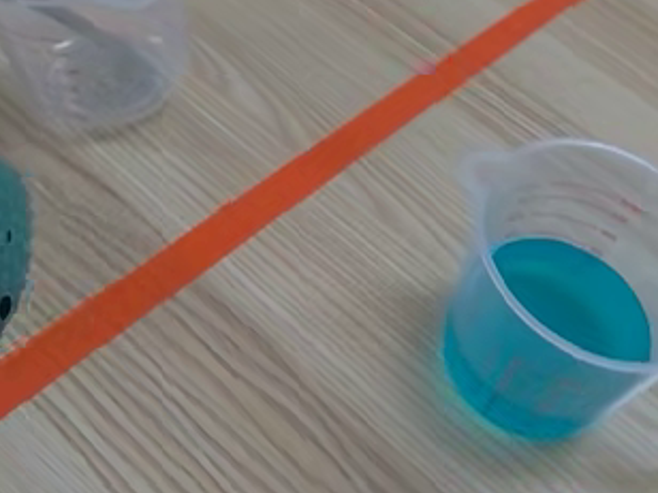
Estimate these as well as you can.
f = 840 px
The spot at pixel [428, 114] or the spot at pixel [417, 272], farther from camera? spot at pixel [428, 114]
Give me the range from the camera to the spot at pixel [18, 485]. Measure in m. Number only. 0.306
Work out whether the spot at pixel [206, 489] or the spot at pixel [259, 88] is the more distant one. spot at pixel [259, 88]
